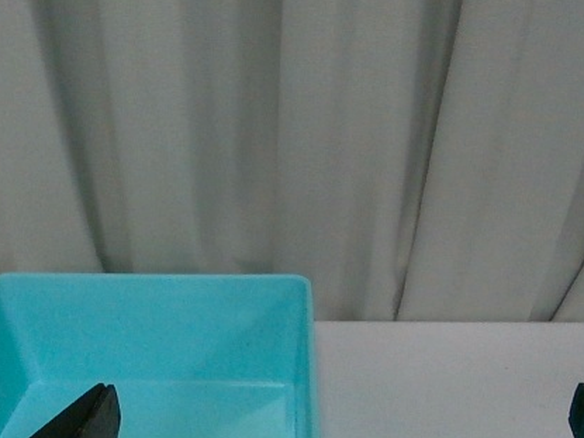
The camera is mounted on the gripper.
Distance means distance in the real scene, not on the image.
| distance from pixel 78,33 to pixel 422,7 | 248 millimeters |
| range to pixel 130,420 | 422 millimeters |
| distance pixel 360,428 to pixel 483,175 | 224 millimeters |
